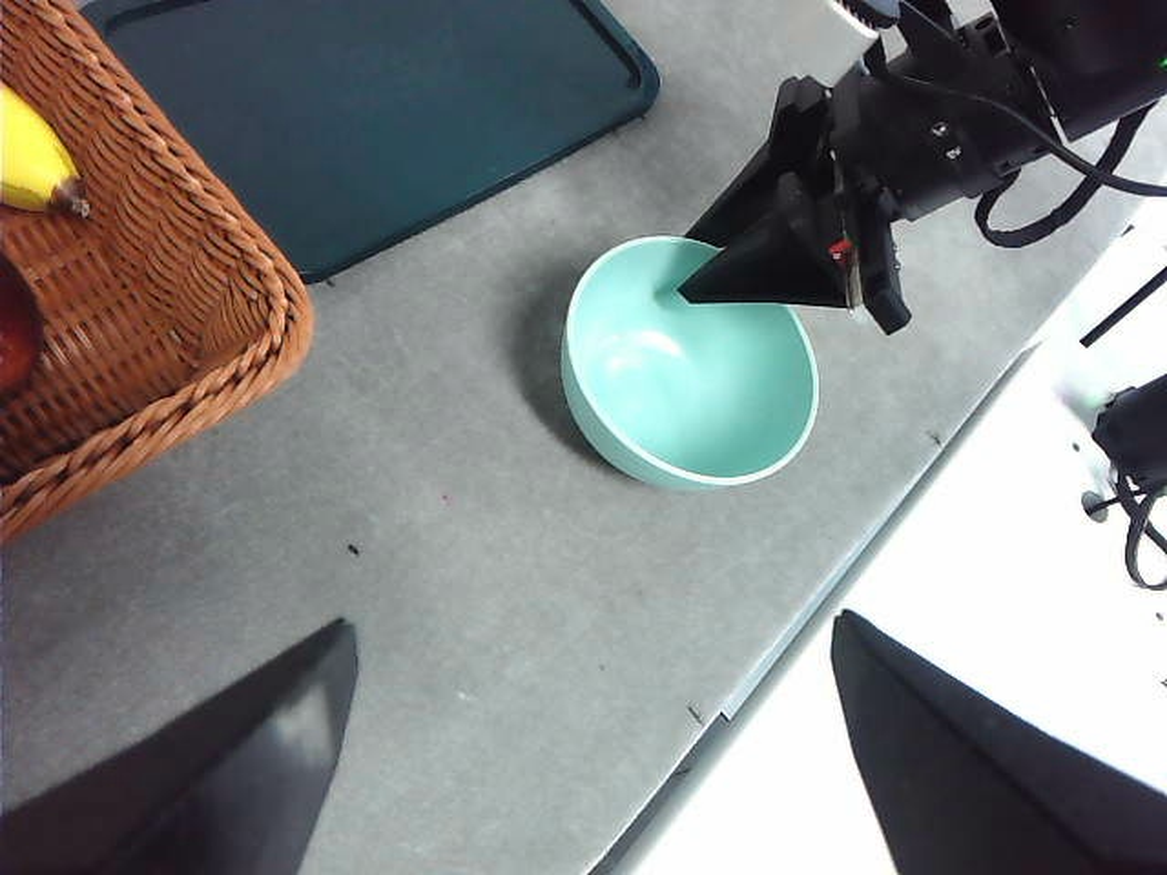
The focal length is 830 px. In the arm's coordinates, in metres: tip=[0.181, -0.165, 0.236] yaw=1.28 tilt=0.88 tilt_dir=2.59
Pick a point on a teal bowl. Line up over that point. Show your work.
Teal bowl: pixel (701, 427)
Going straight down, the gripper lands at: (425, 780)
Offset right in the picture ≈ 0.116 m
Offset up in the picture ≈ 0.160 m
Picture right, in the arm's axes = (cos(yaw), sin(yaw)) = (cos(1.28), sin(1.28)) = (0.287, 0.958)
Picture up, in the arm's axes = (-sin(yaw), cos(yaw)) = (-0.958, 0.287)
Move = offset right × picture right + offset up × picture up = 0.116 × (0.287, 0.958) + 0.160 × (-0.958, 0.287) = (-0.120, 0.157) m
Target = tip + move = (0.181, -0.165) + (-0.120, 0.157) = (0.061, -0.008) m
Distance to move = √((-0.120)² + 0.157²) = 0.198 m
Already lined up (within 0.02 m)? 0.198 ≥ 0.02, so no
